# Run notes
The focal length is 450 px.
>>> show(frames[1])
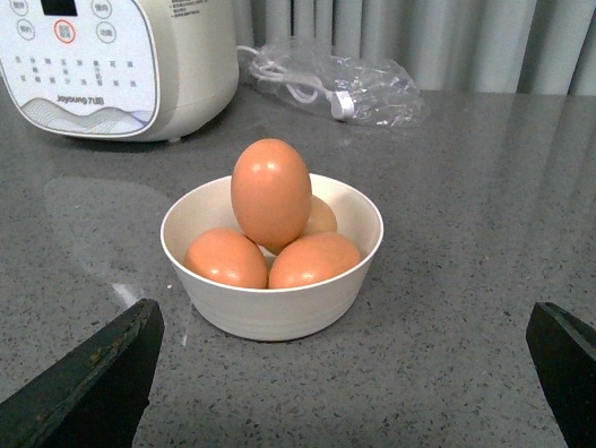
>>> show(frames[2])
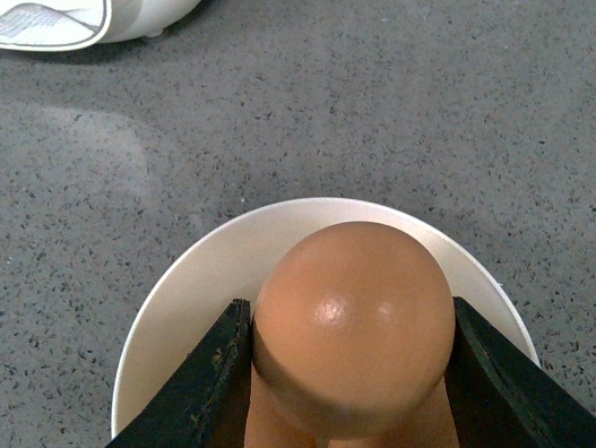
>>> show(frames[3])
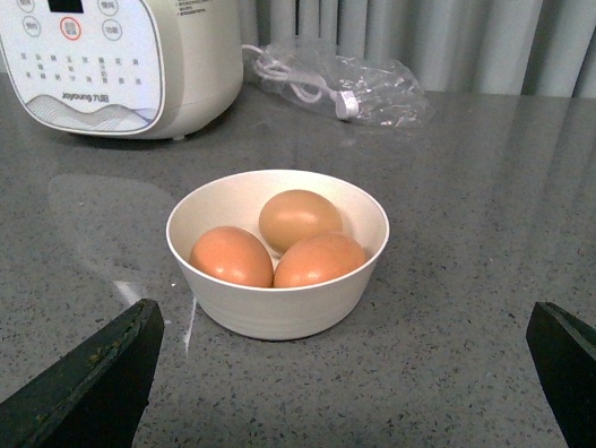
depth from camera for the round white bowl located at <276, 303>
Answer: That's 20.2 cm.
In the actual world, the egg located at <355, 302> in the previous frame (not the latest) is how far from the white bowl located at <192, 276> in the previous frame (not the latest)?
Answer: The distance is about 8.0 cm.
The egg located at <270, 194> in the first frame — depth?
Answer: It's 22.4 cm away.
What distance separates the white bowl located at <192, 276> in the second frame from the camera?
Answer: Somewhere near 15.0 cm.
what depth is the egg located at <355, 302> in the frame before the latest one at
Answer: Close to 8.4 cm.
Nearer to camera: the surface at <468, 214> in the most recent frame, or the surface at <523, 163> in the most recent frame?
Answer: The closer one is the surface at <468, 214> in the most recent frame.
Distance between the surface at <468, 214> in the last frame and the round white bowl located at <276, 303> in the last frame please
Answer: Best guess: 20.6 cm.
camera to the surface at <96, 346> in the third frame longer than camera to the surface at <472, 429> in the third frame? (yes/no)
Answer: No
